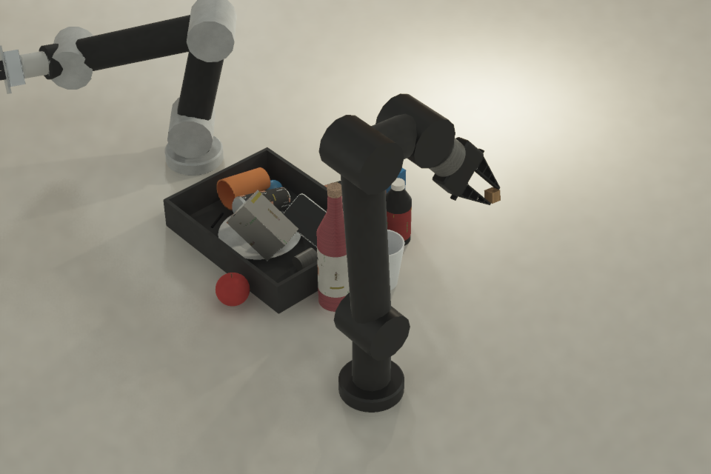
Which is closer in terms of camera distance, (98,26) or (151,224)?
(151,224)

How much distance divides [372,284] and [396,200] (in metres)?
0.53

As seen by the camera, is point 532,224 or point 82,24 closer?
point 532,224

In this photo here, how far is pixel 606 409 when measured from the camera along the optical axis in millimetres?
2650

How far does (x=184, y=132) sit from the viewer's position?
10.404ft

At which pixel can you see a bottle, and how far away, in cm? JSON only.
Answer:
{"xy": [399, 209], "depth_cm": 296.5}

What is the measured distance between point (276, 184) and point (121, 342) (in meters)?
0.57

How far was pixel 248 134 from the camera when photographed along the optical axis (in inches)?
132.71

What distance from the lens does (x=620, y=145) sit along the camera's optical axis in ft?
10.93

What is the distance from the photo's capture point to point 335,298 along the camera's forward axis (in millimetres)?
2843

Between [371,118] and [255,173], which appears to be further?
[371,118]

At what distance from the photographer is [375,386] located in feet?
8.64

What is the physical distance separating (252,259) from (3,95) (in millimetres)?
945

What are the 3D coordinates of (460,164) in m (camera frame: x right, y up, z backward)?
(0.192, 0.133, -2.492)

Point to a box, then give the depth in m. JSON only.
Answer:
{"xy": [262, 225], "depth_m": 2.904}

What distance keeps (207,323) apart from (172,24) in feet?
2.32

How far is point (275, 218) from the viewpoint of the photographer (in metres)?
2.93

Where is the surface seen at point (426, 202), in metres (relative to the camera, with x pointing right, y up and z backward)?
(0.166, 0.080, -3.157)

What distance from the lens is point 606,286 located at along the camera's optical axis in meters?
2.93
